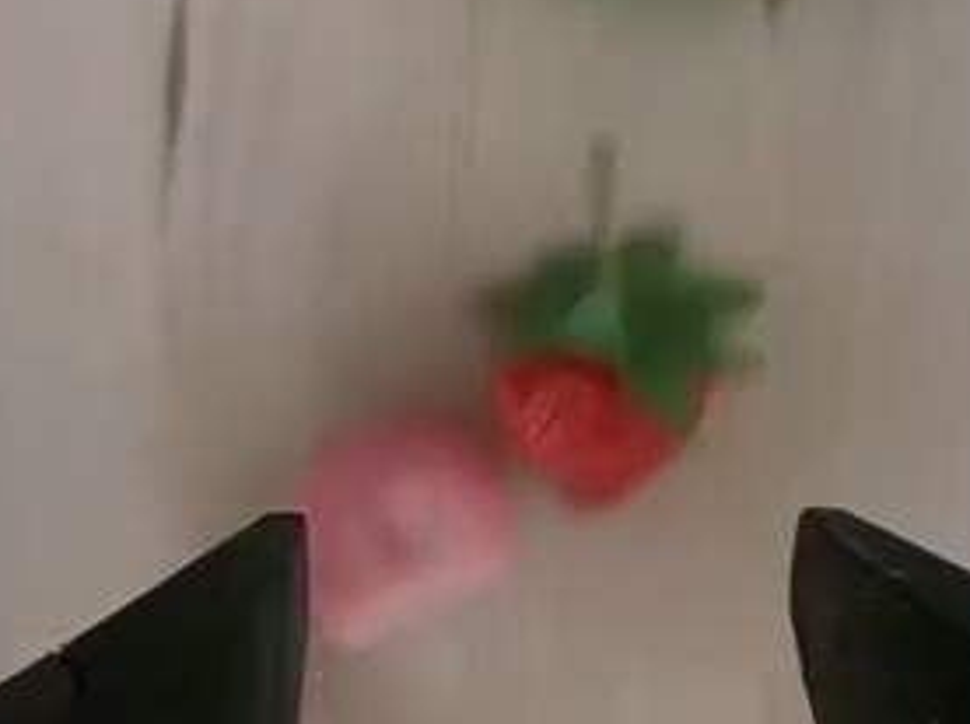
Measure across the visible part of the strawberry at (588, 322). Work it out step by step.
True span ≈ 3.2 cm
Endpoints: (527, 273), (702, 412)
Span in the image = √((702 - 527)² + (412 - 273)²) = 223 px
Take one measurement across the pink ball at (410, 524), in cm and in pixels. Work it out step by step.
True span ≈ 2.8 cm
Endpoints: (400, 417), (419, 616)
Span in the image = √((419 - 400)² + (616 - 417)²) = 200 px
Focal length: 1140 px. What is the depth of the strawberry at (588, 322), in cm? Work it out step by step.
Depth = focal length · true span / span in the image = 1140 · 3.2 / 223 = 16.4 cm
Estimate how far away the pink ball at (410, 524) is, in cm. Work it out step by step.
Depth = focal length · true span / span in the image = 1140 · 2.8 / 200 = 16.0 cm
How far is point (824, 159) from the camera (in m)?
0.17
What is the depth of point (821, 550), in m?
0.10
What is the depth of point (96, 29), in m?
0.16
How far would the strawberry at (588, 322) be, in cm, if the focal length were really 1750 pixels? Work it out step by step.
Depth = focal length · true span / span in the image = 1750 · 3.2 / 223 = 25.1 cm
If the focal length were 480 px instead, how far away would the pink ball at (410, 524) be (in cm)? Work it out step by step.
Depth = focal length · true span / span in the image = 480 · 2.8 / 200 = 6.7 cm
